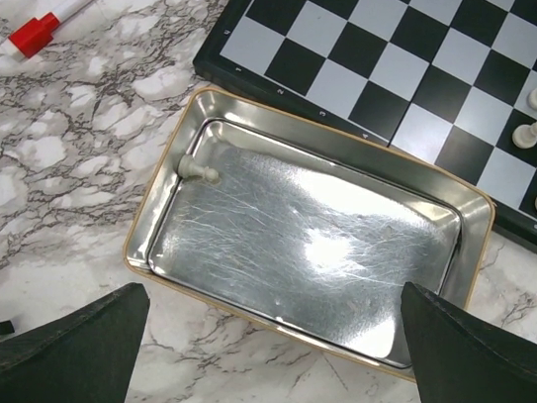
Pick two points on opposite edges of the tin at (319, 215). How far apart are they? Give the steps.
Physical size ~ 12.9 cm
Edge pixels: (273, 328), (352, 136)
Size in the image = sqrt((352 - 273)**2 + (328 - 136)**2) = 208 px
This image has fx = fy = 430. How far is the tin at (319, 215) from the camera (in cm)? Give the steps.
Depth = focal length * physical size / size in the image = 430 * 12.9 / 208 = 26.7 cm
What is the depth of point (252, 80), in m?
0.284
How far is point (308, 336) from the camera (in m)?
0.276
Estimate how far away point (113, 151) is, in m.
0.290
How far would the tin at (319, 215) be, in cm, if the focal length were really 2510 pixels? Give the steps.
Depth = focal length * physical size / size in the image = 2510 * 12.9 / 208 = 155.7 cm
